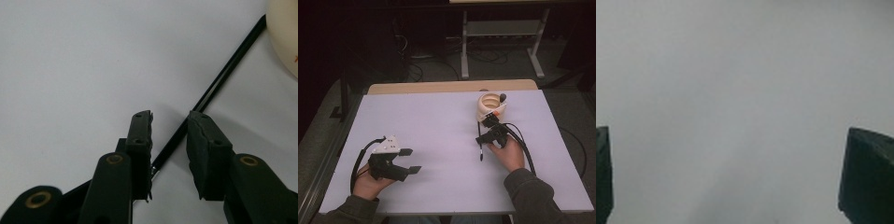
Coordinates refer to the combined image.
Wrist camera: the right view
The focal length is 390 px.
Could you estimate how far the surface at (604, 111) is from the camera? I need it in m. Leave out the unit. 0.21
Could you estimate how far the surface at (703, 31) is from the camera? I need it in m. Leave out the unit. 0.26
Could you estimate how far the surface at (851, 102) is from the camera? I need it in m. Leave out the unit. 0.24
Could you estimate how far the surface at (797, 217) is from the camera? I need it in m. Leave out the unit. 0.20
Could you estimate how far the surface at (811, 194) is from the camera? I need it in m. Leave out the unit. 0.21
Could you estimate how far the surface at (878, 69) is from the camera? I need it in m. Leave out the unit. 0.26
